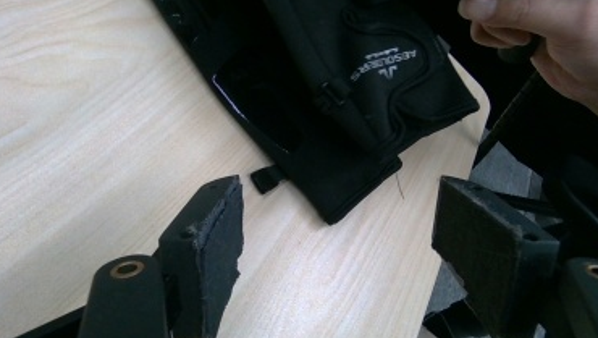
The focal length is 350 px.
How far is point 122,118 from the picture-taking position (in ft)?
0.587

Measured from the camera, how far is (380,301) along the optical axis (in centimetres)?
20.4

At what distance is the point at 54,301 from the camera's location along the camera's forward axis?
136 mm

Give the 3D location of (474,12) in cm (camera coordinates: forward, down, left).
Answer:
(18.7, -8.4, -9.4)

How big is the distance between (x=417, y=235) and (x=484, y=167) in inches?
53.56

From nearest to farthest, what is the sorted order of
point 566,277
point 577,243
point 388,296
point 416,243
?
1. point 566,277
2. point 388,296
3. point 416,243
4. point 577,243

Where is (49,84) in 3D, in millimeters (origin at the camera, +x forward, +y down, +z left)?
(169, -40, 119)

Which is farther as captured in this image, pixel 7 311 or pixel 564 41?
pixel 564 41

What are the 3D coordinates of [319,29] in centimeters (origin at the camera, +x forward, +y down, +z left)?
(17.8, -7.0, -1.0)

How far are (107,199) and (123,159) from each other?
0.071 feet

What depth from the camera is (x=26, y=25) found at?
177mm

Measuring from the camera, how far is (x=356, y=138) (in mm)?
184

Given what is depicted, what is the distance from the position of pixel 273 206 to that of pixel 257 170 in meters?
0.022

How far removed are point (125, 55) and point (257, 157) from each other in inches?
3.58

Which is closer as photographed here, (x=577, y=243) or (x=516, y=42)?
(x=516, y=42)

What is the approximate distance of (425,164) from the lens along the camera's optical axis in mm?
277

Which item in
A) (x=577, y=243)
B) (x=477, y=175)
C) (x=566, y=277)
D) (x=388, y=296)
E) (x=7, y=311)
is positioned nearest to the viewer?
(x=566, y=277)

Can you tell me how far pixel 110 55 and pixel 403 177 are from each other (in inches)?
7.95

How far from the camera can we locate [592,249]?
0.924ft

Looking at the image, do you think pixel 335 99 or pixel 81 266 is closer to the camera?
pixel 81 266

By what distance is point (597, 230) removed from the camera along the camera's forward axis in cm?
27.4

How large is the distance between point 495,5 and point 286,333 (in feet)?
0.659

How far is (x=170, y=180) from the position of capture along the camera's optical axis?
17.7 centimetres
